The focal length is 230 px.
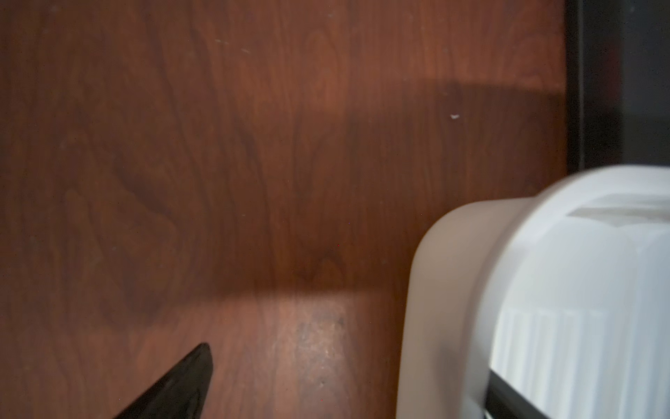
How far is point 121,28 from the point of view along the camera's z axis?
10.9 centimetres

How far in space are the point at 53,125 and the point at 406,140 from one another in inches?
6.80

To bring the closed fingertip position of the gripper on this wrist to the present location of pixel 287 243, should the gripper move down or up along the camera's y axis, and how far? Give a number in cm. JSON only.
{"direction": "up", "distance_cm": 3.6}

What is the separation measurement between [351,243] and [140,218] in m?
0.108

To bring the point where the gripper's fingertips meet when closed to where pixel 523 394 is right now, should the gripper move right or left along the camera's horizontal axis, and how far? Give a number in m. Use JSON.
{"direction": "right", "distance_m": 0.110}

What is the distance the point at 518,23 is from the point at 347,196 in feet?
0.460

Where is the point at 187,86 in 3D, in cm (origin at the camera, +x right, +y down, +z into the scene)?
(-7.0, -6.0, 11.5)

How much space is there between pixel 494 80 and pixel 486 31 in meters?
0.026

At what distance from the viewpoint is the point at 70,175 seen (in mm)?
111

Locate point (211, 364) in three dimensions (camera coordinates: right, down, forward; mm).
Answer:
(-48, 56, 95)

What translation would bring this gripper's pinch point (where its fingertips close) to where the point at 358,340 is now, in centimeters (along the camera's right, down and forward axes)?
(1.7, 1.8, 4.3)

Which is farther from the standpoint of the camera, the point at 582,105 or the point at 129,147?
the point at 582,105

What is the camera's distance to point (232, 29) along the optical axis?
0.117 meters

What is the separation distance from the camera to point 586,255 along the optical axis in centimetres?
12.5

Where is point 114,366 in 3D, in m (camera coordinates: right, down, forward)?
(-0.110, 0.072, 0.120)

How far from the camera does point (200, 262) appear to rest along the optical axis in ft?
0.401

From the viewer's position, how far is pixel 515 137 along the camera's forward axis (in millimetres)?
144

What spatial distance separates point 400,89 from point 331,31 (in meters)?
0.046

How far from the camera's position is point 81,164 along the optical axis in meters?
0.111

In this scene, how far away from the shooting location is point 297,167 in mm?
126

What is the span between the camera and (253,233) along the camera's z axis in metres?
0.125

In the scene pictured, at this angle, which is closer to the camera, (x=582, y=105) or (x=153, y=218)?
(x=153, y=218)

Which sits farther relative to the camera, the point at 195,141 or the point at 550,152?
the point at 550,152

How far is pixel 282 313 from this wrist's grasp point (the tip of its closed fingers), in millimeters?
44

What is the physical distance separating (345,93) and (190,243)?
11.0 centimetres
